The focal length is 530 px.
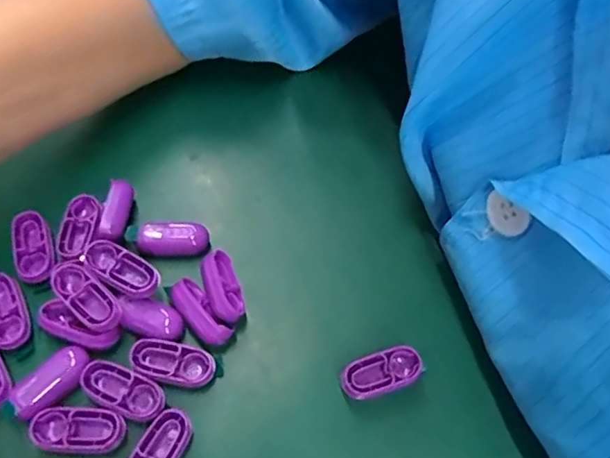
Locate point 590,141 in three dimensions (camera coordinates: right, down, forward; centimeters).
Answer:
(9.8, -3.0, 18.3)

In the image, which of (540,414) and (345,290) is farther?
(345,290)

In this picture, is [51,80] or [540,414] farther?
[51,80]

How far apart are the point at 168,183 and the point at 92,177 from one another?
4.0cm

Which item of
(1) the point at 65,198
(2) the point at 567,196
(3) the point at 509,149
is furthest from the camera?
(1) the point at 65,198

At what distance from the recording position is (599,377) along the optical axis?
0.517ft

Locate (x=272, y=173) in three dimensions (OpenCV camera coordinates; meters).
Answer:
(-0.019, -0.032, 0.310)

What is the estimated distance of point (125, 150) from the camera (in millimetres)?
294

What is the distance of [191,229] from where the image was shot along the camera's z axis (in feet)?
0.806

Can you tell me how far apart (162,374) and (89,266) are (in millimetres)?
55

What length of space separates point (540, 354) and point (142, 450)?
14.8 centimetres

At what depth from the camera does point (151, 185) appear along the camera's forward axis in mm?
300

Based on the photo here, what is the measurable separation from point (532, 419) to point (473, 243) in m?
0.070

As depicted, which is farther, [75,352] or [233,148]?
[233,148]

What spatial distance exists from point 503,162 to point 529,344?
0.071 m

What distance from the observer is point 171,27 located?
0.860 ft

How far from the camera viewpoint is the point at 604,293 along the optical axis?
6.14 inches

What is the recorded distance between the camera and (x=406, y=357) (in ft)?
0.736

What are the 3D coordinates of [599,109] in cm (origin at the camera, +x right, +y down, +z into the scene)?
(10.0, -4.0, 18.0)

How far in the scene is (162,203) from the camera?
0.301 meters

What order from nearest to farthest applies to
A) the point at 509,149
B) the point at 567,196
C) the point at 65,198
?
the point at 567,196 → the point at 509,149 → the point at 65,198

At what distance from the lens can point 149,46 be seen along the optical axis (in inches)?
10.27

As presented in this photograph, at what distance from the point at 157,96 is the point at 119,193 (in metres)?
0.076
